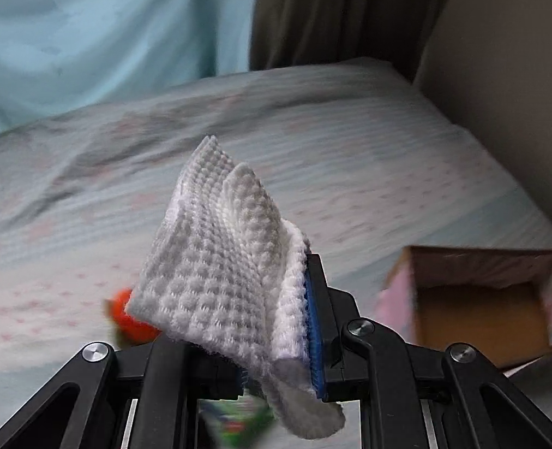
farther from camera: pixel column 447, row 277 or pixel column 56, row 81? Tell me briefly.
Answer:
The farther one is pixel column 56, row 81.
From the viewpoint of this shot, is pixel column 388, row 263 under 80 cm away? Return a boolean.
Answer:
True
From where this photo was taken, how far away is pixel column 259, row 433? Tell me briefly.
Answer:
It's 35.7 cm away.
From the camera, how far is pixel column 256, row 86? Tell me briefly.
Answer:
Close to 67.5 cm.
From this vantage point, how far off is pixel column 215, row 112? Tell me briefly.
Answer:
The camera is 63.7 cm from pixel column 215, row 112.
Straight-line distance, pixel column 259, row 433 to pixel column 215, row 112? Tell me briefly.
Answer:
Estimated: 56.3 cm.
